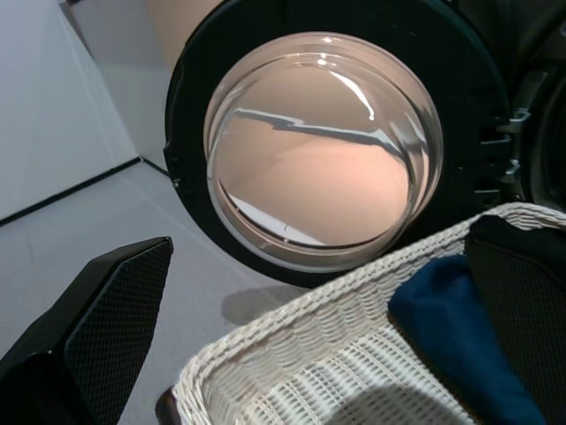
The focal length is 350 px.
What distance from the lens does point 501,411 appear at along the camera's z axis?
24.1 cm

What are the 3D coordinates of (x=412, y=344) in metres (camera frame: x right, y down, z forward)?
(0.122, 0.119, 0.327)

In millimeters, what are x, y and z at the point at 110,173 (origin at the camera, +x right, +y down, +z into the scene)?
(-853, -224, 1704)

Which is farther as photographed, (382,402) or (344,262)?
(344,262)

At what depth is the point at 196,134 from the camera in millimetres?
450

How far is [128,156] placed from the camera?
1.715m

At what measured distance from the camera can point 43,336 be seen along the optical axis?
0.062m

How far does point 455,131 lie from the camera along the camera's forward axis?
1.244 feet

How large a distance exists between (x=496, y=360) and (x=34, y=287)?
1269 millimetres

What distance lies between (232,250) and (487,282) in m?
0.444

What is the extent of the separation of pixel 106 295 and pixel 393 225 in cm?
37.1

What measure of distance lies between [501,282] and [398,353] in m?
0.260

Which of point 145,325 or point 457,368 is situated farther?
point 457,368

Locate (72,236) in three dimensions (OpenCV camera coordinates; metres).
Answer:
(-0.799, 0.070, 1.297)

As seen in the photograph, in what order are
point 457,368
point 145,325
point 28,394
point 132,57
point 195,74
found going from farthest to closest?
point 132,57
point 195,74
point 457,368
point 145,325
point 28,394

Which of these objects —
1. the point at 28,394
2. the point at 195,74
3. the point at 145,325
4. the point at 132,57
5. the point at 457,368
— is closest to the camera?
the point at 28,394

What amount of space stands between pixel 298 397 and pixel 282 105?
0.284 m

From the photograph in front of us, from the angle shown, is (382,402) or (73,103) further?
(73,103)

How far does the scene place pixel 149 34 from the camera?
36.59 inches

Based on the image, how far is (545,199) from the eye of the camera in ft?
1.380

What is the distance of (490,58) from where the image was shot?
1.108ft

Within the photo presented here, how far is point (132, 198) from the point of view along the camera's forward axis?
144.8 cm

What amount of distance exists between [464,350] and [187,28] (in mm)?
802
